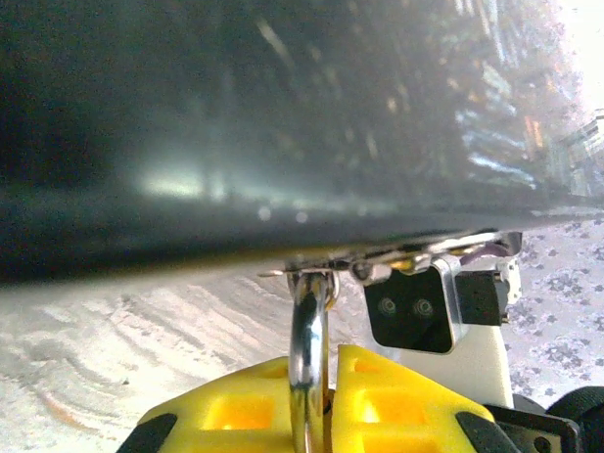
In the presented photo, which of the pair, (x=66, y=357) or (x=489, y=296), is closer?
(x=66, y=357)

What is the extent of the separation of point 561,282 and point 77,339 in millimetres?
731

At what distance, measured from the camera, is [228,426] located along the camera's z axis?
2.50 inches

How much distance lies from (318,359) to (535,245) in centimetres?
75.2

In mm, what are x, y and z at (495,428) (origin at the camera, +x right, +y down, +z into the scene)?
(29, 30, 57)

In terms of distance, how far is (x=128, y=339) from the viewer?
13.8 cm

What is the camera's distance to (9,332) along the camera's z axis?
0.110 metres

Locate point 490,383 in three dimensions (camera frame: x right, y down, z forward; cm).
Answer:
(8.4, 6.9, 16.7)

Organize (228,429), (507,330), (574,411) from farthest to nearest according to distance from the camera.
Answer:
(507,330)
(574,411)
(228,429)

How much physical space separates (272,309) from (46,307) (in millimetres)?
105

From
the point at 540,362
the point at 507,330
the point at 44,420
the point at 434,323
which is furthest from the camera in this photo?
the point at 507,330

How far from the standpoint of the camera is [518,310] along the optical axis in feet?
2.170

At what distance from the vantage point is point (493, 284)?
0.523 ft

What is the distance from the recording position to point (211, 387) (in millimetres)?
71

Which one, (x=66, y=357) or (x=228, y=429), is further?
(x=66, y=357)

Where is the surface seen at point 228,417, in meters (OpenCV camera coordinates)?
(-0.013, 0.033, 0.066)

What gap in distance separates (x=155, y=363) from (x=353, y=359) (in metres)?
0.096

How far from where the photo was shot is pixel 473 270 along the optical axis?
0.170 m

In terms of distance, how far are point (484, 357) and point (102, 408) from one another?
15.5 cm

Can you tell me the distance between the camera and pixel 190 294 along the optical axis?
159 millimetres

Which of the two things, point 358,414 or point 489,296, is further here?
point 489,296

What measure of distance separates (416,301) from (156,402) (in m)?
0.115

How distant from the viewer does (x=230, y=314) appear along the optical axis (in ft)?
0.578
